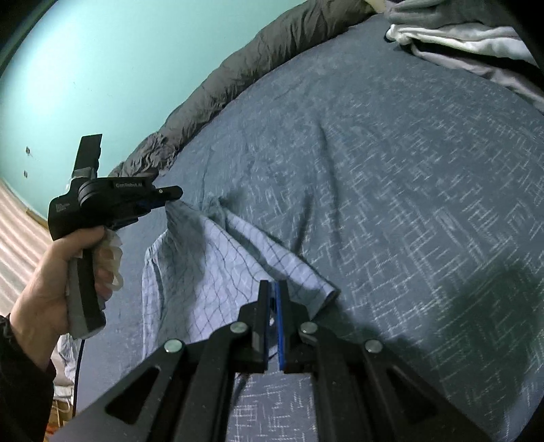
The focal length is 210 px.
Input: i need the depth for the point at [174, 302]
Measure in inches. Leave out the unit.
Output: 8.9
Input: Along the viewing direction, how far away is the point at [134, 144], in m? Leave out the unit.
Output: 1.017
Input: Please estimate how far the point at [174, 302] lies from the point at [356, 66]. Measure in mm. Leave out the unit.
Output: 502
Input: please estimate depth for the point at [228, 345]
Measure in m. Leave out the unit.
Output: 0.068
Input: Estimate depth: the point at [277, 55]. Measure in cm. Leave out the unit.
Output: 56.8
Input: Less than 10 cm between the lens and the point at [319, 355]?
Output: yes
